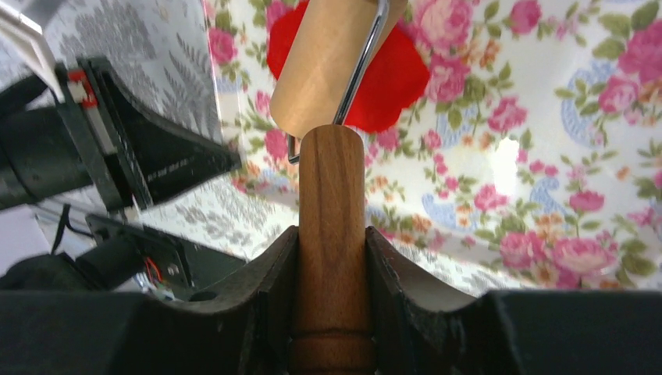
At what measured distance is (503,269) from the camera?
0.764 ft

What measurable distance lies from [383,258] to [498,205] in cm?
14.6

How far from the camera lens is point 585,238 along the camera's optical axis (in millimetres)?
200

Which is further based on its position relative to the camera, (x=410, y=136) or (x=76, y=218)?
(x=76, y=218)

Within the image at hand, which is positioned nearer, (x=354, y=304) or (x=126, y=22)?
(x=354, y=304)

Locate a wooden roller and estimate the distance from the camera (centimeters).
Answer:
[328, 55], 16.0 centimeters

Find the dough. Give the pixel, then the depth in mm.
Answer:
(394, 78), 207 mm

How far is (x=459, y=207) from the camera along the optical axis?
8.96 inches

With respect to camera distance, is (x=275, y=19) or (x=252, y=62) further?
(x=252, y=62)

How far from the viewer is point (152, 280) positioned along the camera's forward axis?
1.577ft

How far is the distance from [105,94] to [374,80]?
0.160 metres

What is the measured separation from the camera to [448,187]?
0.225 m

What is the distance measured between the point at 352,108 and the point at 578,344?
0.679 feet

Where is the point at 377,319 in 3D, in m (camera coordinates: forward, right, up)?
(0.084, 0.011, -0.032)

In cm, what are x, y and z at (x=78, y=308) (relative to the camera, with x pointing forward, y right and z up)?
(3.3, -2.6, -1.2)

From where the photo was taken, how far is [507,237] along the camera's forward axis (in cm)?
22.1

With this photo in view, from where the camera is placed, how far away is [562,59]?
16.8 cm

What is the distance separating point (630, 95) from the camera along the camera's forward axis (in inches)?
6.39

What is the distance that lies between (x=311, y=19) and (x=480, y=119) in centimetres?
11.2
